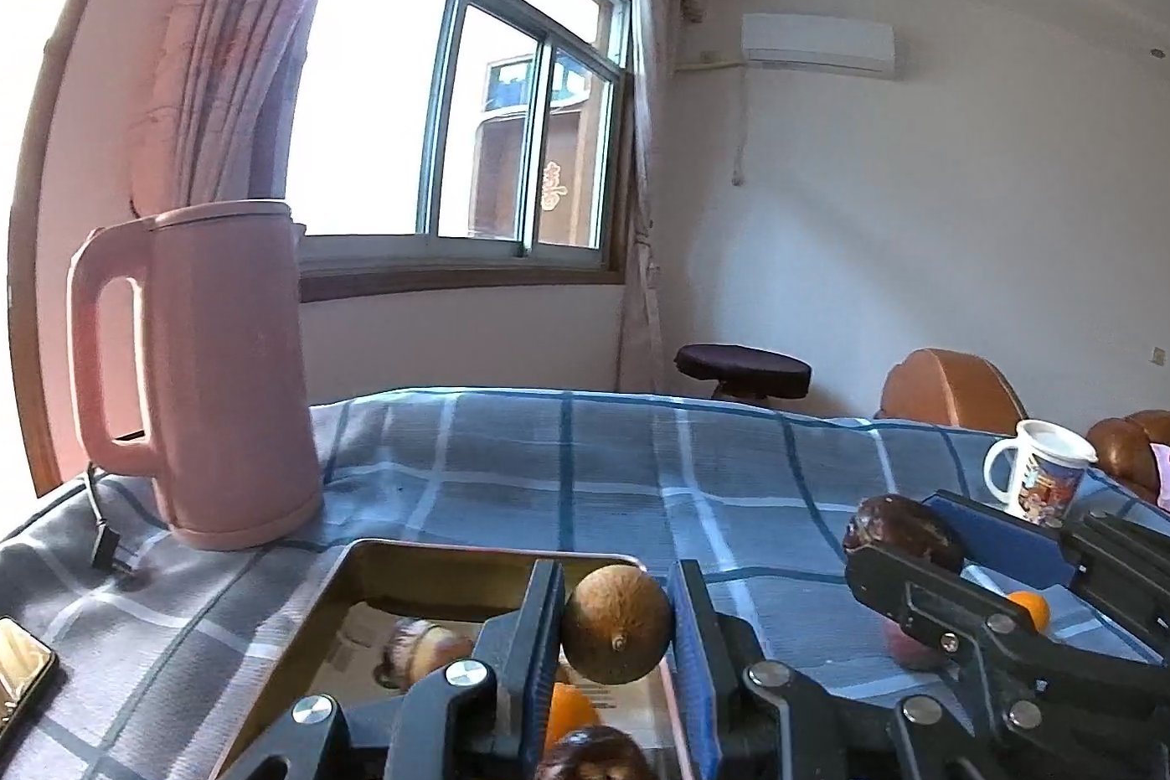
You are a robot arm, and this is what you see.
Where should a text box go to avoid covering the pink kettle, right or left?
right
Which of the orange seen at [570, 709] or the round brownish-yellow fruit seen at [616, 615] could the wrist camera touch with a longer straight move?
the orange
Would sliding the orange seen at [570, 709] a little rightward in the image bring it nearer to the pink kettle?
no
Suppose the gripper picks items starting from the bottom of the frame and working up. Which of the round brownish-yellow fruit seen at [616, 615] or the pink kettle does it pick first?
the round brownish-yellow fruit
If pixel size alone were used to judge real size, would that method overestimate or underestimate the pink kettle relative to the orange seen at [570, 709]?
underestimate
